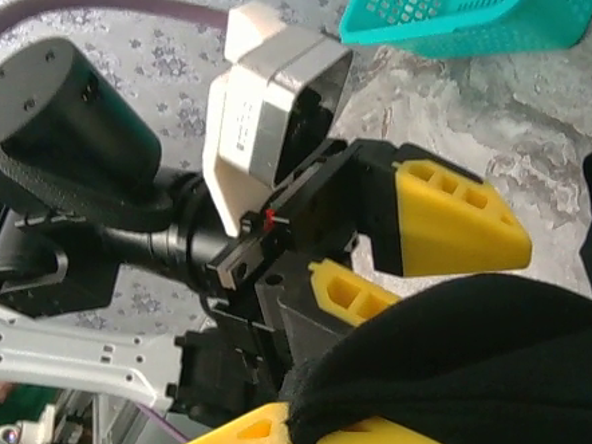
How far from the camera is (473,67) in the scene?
1.747 feet

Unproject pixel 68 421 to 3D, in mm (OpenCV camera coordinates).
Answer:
(-567, 499, 1290)

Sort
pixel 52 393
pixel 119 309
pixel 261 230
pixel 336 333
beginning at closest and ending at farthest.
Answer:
pixel 336 333
pixel 261 230
pixel 119 309
pixel 52 393

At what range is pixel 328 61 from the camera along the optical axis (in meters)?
0.168

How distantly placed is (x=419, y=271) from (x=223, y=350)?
0.311 m

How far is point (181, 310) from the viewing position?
33.36 inches

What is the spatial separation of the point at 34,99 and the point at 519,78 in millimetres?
421

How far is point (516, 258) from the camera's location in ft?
0.682

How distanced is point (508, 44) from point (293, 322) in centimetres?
40.2

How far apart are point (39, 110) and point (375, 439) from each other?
0.543 feet

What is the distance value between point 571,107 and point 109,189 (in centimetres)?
36.8

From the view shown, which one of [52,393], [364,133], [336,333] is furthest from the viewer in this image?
[52,393]

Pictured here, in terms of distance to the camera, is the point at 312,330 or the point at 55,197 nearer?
the point at 312,330

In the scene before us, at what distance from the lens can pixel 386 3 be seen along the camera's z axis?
0.580 m

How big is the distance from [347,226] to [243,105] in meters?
0.087

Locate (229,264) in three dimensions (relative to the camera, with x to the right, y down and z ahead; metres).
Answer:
(-0.024, 0.015, 0.187)

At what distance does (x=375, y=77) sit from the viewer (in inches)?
26.96

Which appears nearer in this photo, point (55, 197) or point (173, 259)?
point (55, 197)

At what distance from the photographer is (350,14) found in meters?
0.569

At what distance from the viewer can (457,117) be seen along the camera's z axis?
0.524 metres

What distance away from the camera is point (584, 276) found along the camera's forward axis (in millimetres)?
356

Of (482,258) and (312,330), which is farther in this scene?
(482,258)

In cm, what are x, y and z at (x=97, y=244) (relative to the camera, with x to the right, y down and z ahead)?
(-10.1, 1.2, 26.5)
